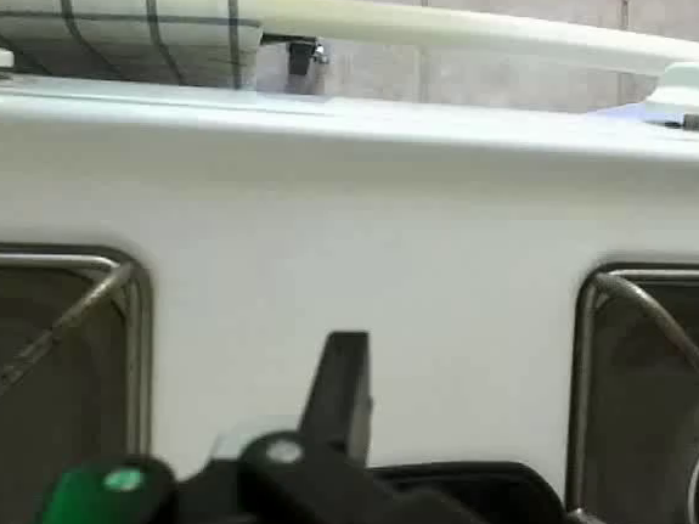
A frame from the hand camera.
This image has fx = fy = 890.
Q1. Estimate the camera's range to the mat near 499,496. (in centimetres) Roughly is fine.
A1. The mat near 499,496 sits about 36 cm away.

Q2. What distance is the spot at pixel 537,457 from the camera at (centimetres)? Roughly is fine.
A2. It's roughly 36 cm from the lens.

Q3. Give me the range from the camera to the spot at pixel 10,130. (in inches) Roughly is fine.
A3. Depth: 13 in.

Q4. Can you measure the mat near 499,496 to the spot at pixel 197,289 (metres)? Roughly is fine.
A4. Just about 0.14 m.

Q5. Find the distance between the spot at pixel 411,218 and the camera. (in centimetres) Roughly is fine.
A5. The spot at pixel 411,218 sits about 35 cm away.

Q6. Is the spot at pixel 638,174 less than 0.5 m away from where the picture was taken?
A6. yes

